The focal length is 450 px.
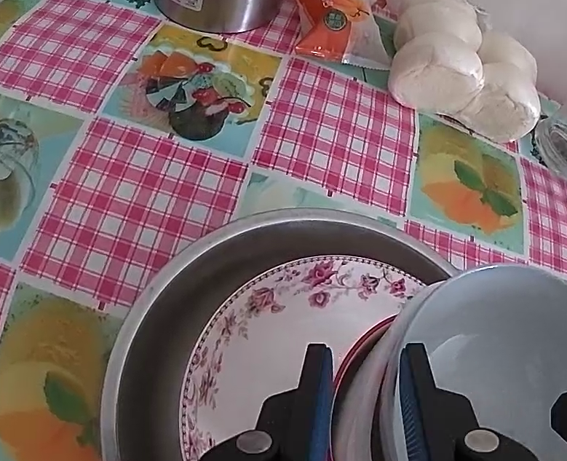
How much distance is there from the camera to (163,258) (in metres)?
0.275

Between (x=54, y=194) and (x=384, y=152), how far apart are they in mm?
252

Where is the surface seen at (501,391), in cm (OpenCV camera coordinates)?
(8.5, 6.5, 15.4)

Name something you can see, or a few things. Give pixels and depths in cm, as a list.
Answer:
- steel basin (159, 325): 20.1 cm
- white bowl (364, 418): 13.2 cm
- floral plate (275, 317): 23.6 cm

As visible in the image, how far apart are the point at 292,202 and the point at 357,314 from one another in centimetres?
9.7

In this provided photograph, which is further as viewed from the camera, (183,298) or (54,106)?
(54,106)

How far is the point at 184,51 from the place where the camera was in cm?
35.2

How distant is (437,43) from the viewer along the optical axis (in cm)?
33.0

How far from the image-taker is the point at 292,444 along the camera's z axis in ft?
0.268

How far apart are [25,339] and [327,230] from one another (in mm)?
193

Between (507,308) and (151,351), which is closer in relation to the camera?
(507,308)

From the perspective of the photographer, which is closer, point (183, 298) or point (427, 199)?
point (183, 298)

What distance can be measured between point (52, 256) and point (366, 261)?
0.194 metres

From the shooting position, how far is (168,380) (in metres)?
0.192

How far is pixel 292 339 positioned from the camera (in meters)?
0.238

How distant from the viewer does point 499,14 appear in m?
0.446

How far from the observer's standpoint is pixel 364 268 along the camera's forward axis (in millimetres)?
248

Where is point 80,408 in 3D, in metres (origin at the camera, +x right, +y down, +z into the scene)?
(-0.120, 0.098, 0.223)
